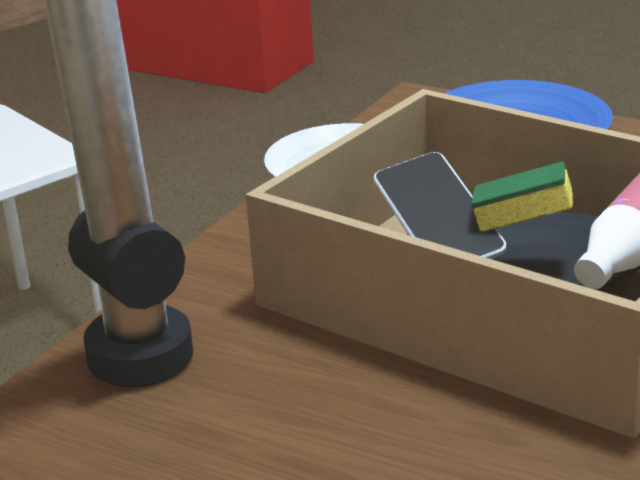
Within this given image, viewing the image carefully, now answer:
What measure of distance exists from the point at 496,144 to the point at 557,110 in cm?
28.6

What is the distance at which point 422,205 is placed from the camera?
128.6 centimetres

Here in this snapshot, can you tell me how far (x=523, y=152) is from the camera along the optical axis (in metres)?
1.41

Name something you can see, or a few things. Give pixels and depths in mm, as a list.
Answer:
- phone (436, 205): 1284 mm

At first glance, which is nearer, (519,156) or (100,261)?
(100,261)

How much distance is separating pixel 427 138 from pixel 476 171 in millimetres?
67

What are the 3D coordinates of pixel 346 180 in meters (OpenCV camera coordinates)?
(0.027, -0.060, 1.379)

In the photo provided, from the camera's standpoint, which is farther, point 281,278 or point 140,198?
point 281,278

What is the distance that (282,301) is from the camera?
1300mm

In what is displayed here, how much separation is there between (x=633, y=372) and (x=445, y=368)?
0.19 m

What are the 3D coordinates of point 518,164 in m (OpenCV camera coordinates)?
(0.208, -0.079, 1.424)

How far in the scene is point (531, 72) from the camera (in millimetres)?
4242

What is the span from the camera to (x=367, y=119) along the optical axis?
171.4 centimetres

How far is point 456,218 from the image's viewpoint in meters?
1.27

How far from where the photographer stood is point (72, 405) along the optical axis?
119.1 centimetres

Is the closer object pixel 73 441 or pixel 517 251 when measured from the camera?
pixel 73 441

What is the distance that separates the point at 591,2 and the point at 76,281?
7.843 ft

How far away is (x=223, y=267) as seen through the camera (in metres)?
1.40
